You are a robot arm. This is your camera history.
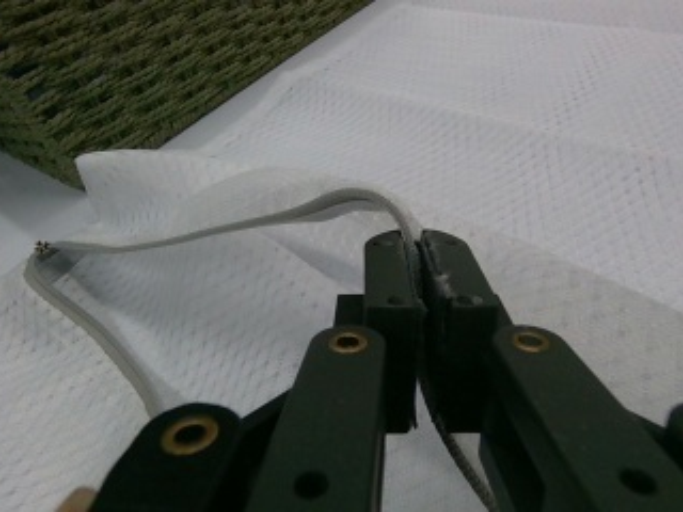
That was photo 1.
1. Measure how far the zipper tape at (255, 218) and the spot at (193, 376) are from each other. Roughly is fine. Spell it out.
Six centimetres
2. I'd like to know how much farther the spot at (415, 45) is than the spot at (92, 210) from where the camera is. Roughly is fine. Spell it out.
Six centimetres
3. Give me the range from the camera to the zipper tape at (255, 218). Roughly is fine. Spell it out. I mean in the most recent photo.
Nineteen centimetres
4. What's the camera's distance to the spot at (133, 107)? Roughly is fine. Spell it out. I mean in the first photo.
Twenty-nine centimetres
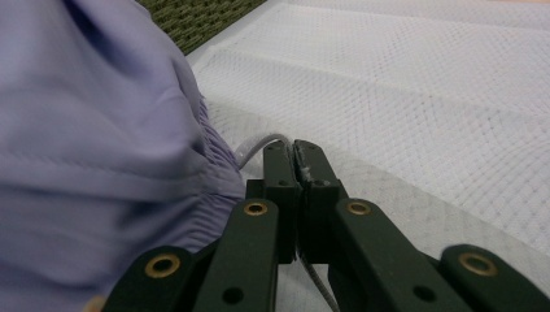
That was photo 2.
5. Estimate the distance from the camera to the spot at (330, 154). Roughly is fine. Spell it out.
Nineteen centimetres
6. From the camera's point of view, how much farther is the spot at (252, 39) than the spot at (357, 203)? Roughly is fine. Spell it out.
Twenty-six centimetres
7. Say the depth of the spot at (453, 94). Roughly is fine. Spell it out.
Twenty-one centimetres
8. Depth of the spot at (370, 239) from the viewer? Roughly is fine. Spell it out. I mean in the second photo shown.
Six centimetres
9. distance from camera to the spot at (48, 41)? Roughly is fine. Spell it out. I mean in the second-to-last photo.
Twenty-five centimetres
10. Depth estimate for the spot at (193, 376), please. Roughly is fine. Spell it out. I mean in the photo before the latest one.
Eighteen centimetres
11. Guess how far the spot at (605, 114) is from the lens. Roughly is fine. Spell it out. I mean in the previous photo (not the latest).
Twenty-three centimetres
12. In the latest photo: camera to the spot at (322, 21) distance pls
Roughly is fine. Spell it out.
Thirty-four centimetres
